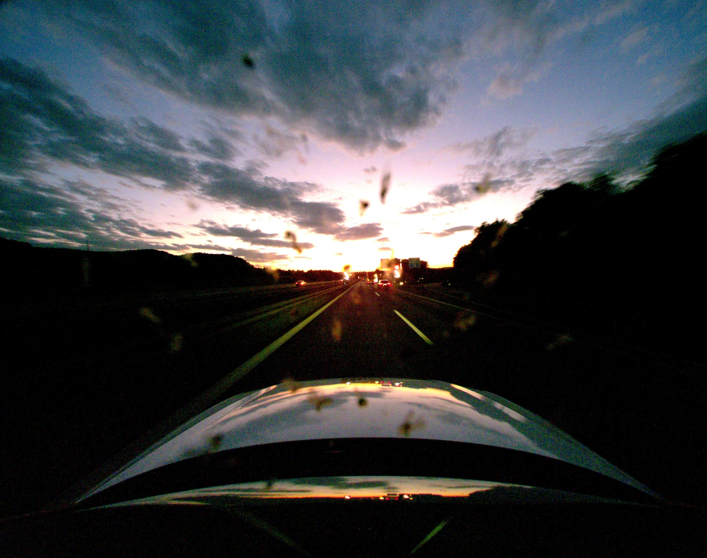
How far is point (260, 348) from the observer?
232 inches

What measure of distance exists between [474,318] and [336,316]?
534cm

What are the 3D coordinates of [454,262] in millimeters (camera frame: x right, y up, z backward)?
(25433, 3838, -69754)

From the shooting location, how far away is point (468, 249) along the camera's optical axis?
68153 mm

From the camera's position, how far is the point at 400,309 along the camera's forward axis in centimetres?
1300

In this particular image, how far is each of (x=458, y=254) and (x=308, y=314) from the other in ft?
210

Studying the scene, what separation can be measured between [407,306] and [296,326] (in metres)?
7.49

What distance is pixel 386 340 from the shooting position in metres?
6.46

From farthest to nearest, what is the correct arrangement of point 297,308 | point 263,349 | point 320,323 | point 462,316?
point 297,308, point 462,316, point 320,323, point 263,349

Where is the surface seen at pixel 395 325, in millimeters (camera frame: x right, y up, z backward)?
(1208, -1553, -8638)

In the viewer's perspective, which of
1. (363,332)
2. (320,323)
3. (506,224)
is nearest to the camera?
(363,332)

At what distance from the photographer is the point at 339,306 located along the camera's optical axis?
1509cm

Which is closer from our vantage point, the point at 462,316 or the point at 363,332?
the point at 363,332

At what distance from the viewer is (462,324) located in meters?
8.66

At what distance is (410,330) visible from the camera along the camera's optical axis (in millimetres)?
7781

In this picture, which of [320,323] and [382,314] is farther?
[382,314]

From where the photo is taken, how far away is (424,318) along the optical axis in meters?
10.2

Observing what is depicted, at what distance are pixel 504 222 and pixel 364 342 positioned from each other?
52.4 meters

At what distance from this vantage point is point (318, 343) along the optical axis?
625 centimetres

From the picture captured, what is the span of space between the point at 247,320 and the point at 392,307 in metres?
8.48

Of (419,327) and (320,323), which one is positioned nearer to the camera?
(419,327)

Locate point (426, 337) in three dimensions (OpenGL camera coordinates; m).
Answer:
(1.74, -1.51, -6.77)

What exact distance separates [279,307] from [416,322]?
4910mm
